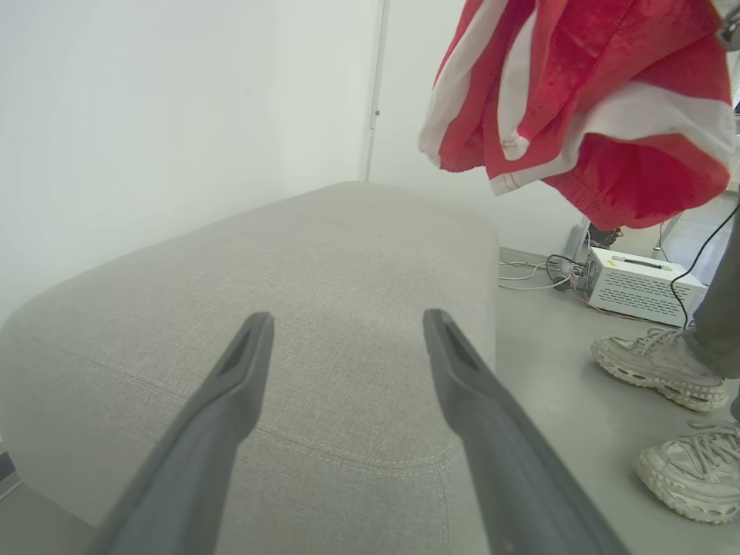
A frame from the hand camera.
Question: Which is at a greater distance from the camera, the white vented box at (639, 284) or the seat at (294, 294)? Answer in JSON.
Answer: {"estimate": "white vented box"}

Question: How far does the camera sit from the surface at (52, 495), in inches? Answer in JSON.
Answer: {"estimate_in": 16.2}

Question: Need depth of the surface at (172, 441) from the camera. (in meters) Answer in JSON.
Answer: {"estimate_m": 0.066}

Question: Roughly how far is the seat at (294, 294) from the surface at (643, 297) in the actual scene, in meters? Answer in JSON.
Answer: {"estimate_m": 1.272}

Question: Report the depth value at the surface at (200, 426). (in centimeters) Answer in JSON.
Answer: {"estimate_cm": 6.9}

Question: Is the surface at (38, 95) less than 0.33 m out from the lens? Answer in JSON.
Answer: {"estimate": false}

